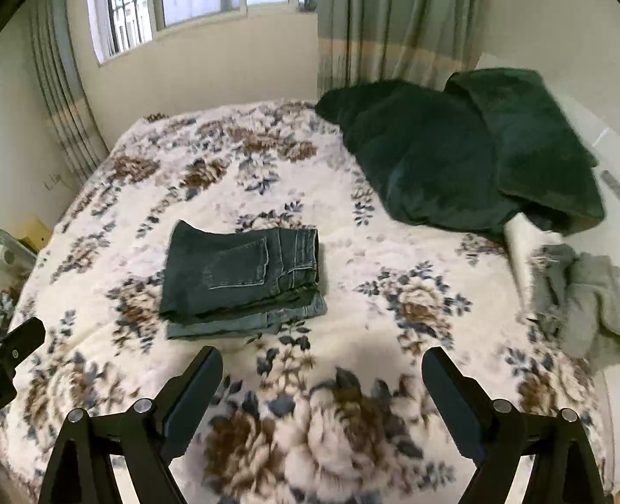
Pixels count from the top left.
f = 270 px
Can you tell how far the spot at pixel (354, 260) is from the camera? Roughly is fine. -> 0.54 meters
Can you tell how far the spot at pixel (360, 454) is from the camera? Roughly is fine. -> 0.31 meters
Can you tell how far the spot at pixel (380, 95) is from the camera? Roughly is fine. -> 0.86 meters
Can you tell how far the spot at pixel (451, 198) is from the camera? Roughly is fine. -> 0.56 meters
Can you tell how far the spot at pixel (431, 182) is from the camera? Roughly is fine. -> 0.58 meters
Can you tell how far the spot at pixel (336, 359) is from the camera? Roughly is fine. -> 0.41 meters
